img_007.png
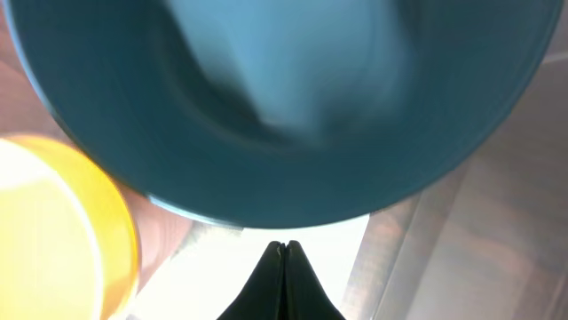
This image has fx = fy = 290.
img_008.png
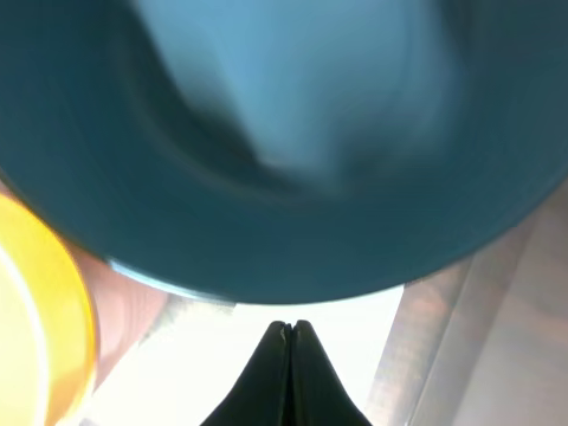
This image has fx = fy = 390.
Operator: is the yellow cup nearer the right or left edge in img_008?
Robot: Left
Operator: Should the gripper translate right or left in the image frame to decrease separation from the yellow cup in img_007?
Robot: Left
